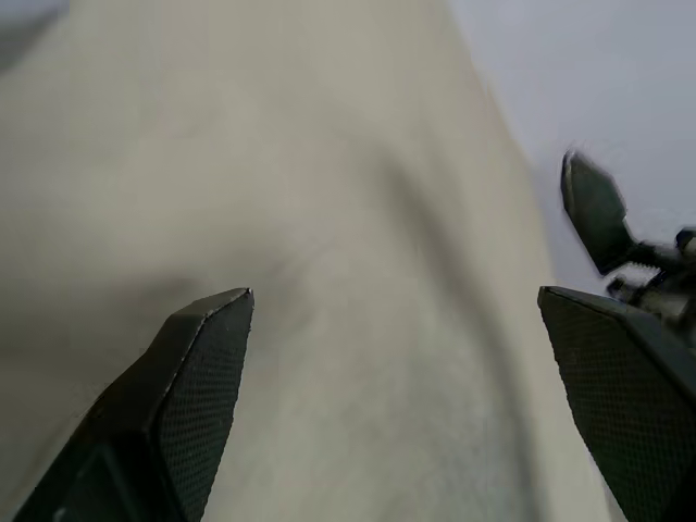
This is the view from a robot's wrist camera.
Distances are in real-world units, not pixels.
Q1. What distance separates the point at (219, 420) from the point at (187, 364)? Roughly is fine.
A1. Around 2 centimetres, point to point.

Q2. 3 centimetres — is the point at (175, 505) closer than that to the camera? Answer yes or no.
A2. No

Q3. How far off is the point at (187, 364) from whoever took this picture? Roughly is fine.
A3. 7 centimetres, roughly.

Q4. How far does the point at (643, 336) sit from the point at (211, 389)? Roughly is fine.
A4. roughly 7 centimetres

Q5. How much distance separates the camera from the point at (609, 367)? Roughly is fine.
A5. I'd estimate 7 centimetres.

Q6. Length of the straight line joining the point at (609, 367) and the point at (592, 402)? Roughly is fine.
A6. approx 1 centimetre

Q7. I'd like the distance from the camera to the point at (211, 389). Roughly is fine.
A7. About 7 centimetres from the camera.

